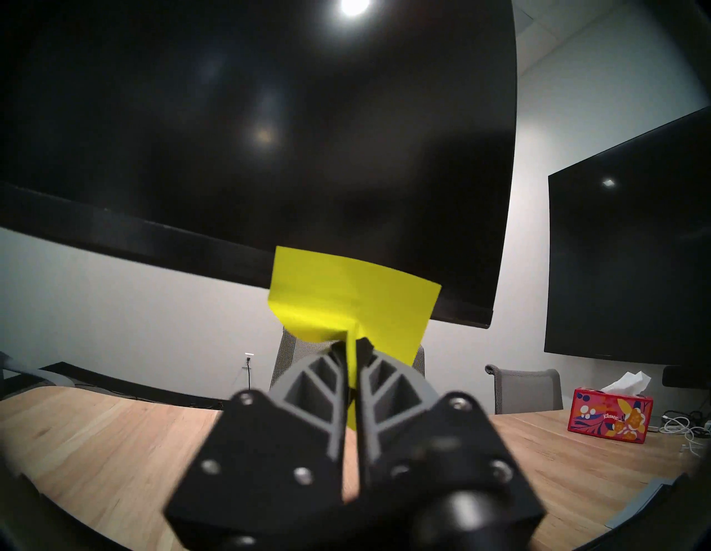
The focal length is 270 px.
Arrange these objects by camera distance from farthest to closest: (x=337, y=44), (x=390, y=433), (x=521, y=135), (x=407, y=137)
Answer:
(x=521, y=135)
(x=407, y=137)
(x=337, y=44)
(x=390, y=433)

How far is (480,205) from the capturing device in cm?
17.3

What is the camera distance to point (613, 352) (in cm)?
88.5

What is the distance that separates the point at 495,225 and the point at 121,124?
0.208 metres

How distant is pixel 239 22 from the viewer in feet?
0.292

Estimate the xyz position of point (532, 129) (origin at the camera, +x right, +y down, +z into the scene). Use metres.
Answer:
(1.239, -1.001, 1.679)

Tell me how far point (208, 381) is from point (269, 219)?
232.7cm

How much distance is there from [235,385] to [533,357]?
2059mm

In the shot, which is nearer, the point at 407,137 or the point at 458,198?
the point at 407,137

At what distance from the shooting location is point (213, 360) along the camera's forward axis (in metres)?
1.999

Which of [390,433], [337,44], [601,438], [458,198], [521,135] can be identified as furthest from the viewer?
[521,135]

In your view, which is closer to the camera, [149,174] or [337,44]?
[149,174]

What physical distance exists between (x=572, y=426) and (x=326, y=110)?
37.04 inches

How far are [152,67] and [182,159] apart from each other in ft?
0.122

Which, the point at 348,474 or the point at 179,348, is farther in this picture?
the point at 179,348

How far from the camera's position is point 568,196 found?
1.223m

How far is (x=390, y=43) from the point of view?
128 mm

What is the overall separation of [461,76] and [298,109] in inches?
4.89

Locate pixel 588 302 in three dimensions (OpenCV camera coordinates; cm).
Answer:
(102.7, 12.3, 104.5)

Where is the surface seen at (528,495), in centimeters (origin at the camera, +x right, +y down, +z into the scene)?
(3.4, 4.3, 4.3)

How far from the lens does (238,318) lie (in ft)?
6.866

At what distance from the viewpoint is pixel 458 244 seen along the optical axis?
16.3 centimetres

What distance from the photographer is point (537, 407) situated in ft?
2.987
